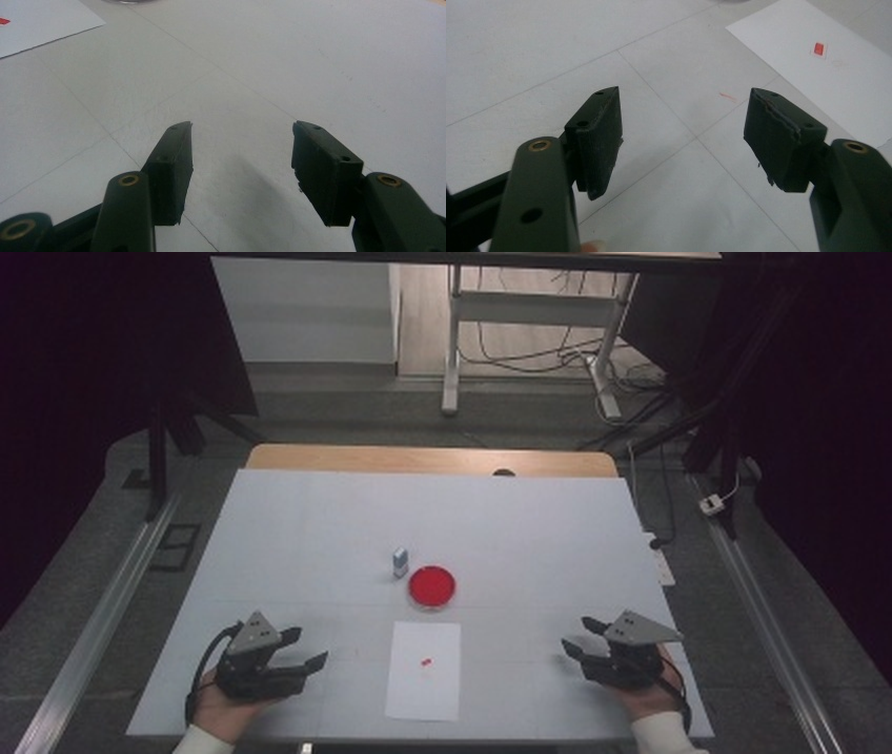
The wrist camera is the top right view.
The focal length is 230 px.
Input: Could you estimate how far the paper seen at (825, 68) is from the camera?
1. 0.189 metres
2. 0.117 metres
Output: 1. 0.189 metres
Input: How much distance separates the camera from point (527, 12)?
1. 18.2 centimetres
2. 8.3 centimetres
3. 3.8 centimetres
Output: 1. 18.2 centimetres
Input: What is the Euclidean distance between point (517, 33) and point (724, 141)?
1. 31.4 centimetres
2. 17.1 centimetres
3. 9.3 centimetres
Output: 2. 17.1 centimetres
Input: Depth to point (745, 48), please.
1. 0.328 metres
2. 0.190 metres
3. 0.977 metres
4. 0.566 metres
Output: 2. 0.190 metres
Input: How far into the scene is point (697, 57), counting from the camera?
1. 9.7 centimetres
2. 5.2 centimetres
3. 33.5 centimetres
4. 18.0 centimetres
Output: 4. 18.0 centimetres
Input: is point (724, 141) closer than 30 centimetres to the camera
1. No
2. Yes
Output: 2. Yes
